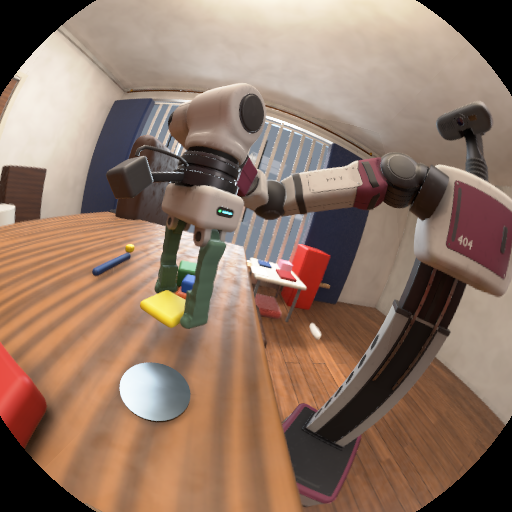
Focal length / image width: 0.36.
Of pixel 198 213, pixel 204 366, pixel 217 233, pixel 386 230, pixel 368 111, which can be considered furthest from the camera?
pixel 386 230

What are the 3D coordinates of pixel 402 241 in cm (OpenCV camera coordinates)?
(298.9, -29.6, 286.4)

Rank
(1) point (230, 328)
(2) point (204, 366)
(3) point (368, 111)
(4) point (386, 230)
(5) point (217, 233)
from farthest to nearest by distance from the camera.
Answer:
1. (4) point (386, 230)
2. (3) point (368, 111)
3. (1) point (230, 328)
4. (2) point (204, 366)
5. (5) point (217, 233)

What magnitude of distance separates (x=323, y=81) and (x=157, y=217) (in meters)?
2.268

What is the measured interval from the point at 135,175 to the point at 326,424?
0.859m

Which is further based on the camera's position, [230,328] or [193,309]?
[230,328]

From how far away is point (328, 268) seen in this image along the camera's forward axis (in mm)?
2611

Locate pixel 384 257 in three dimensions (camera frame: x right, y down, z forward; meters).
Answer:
(2.503, 0.029, 2.934)

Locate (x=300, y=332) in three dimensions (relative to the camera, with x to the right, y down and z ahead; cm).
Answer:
(46.4, 79.8, 174.5)

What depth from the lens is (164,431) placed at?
8.4 centimetres

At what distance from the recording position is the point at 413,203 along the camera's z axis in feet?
0.797

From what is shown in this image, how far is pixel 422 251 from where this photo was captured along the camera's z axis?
0.831ft

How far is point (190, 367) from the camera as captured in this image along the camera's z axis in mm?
168

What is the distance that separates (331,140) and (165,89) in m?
2.877

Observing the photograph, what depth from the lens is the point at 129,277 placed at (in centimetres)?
29.9

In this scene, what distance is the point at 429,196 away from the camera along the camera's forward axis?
0.205 m

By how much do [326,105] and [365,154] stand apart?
1206 mm

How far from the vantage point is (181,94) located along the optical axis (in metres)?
1.906

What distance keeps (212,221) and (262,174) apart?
0.223 metres

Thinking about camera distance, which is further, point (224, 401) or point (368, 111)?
point (368, 111)

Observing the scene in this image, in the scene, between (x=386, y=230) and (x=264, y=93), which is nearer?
(x=264, y=93)

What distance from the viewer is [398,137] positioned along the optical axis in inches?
64.14

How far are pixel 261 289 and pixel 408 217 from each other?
10.885 ft
